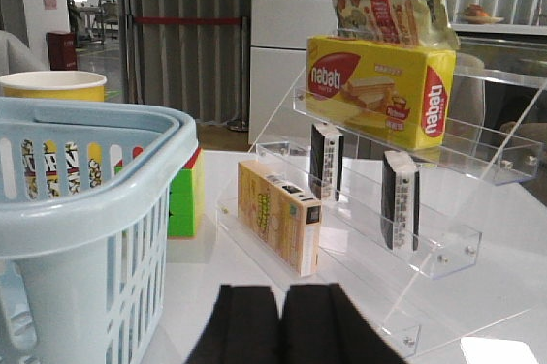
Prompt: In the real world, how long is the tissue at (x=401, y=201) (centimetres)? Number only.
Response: 8.4

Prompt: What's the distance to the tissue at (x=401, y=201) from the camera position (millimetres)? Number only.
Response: 398

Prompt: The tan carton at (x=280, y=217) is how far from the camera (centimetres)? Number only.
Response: 51.4

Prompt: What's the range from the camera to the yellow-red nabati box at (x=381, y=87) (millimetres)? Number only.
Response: 479

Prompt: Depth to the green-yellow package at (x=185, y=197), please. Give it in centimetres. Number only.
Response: 56.3

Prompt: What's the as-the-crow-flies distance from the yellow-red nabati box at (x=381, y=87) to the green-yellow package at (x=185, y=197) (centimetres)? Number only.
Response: 25.4

